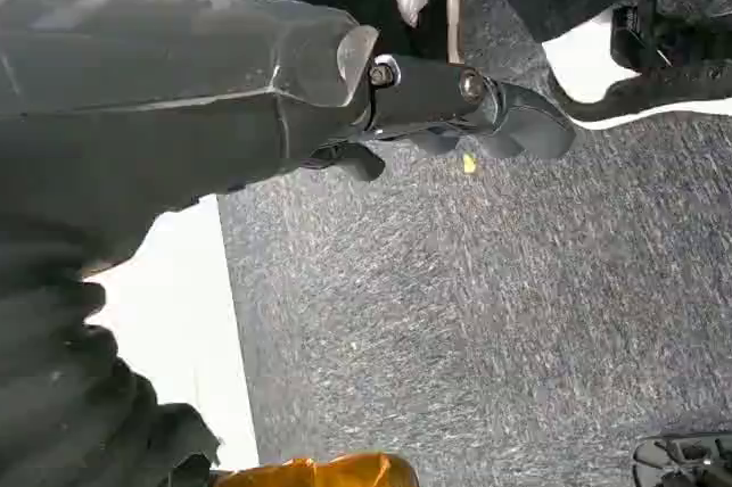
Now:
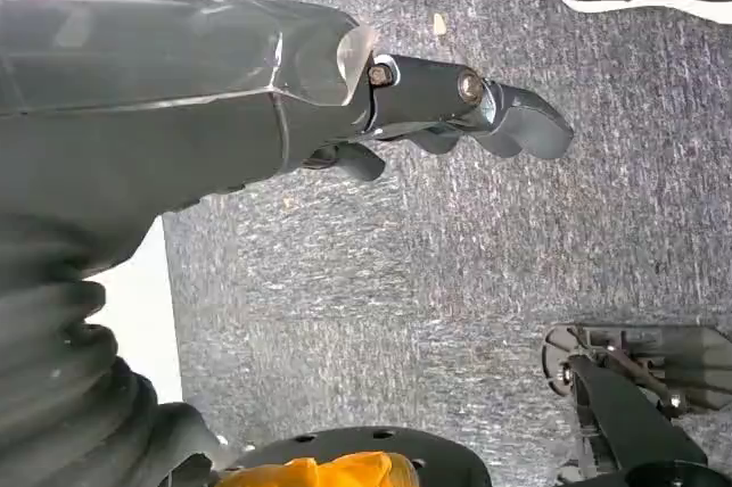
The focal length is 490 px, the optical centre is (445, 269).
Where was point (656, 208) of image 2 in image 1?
[719, 301]
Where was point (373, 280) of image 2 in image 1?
[445, 413]
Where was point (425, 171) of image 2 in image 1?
[478, 297]
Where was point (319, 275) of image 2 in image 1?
[392, 414]
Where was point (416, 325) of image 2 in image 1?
[494, 456]
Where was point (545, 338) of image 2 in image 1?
[633, 456]
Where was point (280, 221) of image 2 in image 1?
[350, 364]
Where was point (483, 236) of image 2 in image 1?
[546, 354]
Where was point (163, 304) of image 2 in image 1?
[250, 459]
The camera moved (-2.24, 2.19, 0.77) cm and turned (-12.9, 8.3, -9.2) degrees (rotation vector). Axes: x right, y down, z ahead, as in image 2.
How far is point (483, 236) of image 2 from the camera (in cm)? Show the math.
Match in image 1: (546, 354)
Lens distortion: small
Without the rotation = (546, 354) rotated by (12.9, -8.3, 9.2) degrees = (467, 252)
Shift in x = 467 − 483 = -16 px
Pixels from centre = 467 − 445 = 22 px
Depth = (focal length × move right − pixels from centre × move ahead) ÷ shift = (490 × (-2.24) − 22 × 0.77) ÷ (-16) = (-1097.6 − 16.94) ÷ (-16) = -1114.54 ÷ (-16) = 69.7 cm
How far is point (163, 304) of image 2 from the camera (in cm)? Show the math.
Match in image 1: (250, 459)
Lens distortion: small
Without the rotation = (250, 459) rotated by (12.9, -8.3, 9.2) degrees = (155, 311)
Shift in x = 155 − 163 = -8 px, too small to triangulate
Depth ≈ 126.3 cm
